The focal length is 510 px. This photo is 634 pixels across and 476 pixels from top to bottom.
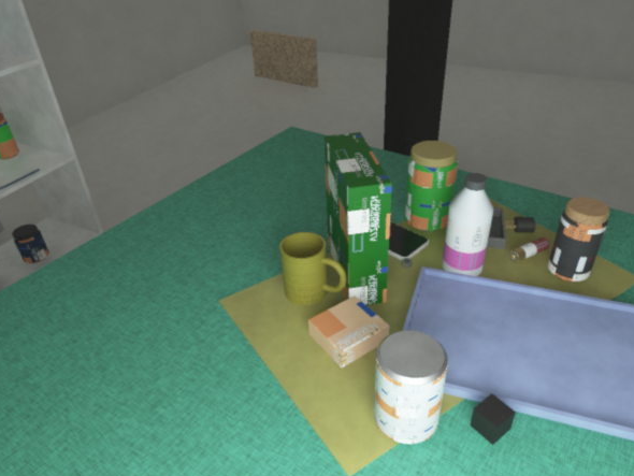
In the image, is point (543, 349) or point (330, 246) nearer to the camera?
point (543, 349)

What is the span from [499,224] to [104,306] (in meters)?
0.673

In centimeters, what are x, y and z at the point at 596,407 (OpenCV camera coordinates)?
(32.6, 19.8, 58.6)

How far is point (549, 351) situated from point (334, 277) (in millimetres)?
323

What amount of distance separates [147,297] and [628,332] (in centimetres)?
69.2

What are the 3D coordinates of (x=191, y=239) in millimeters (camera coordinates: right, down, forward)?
(-225, 2, 912)

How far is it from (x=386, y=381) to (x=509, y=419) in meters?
0.155

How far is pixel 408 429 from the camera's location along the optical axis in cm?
54.3

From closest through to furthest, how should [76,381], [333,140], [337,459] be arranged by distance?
[337,459], [76,381], [333,140]

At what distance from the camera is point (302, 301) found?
750 mm

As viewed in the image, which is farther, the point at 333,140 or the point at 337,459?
the point at 333,140

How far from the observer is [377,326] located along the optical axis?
672 millimetres

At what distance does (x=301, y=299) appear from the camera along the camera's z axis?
0.748 meters

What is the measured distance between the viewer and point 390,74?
2.173 m

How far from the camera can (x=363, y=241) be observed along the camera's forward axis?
0.678 metres

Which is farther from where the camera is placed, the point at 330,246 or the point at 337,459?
the point at 330,246

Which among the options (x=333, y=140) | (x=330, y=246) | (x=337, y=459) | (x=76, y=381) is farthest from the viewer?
(x=330, y=246)

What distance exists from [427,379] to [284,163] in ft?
2.396

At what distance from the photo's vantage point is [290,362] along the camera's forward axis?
0.666 metres

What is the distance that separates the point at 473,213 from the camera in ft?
2.373

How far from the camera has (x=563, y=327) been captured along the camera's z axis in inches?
27.22

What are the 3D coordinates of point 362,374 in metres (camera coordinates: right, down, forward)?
(0.058, 0.174, 0.645)

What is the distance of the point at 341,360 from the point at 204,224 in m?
0.430
